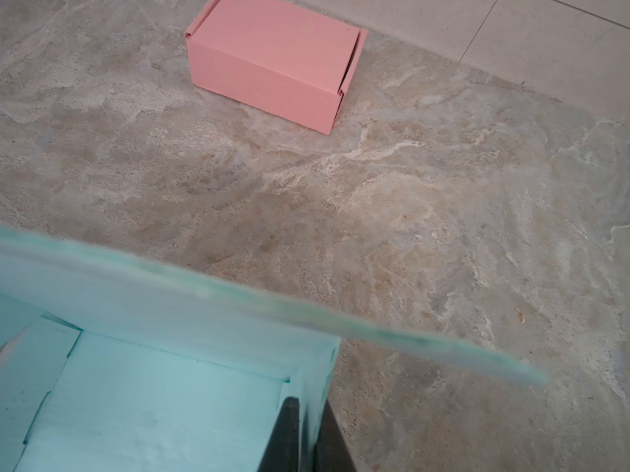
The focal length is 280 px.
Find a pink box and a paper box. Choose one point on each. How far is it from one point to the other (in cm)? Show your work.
Pink box: at (273, 55), depth ≈ 26.3 cm
Paper box: at (152, 363), depth ≈ 18.5 cm
Gap in the image plane ≈ 24.9 cm
Depth gap = 26.3 − 18.5 = 7.8 cm
Straight-line distance = √(gap in the image plane² + depth gap²) = √(24.9² + 7.8²) = 26.1 cm
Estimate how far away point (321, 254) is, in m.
0.238
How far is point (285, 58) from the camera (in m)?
0.264
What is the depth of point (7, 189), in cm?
22.3
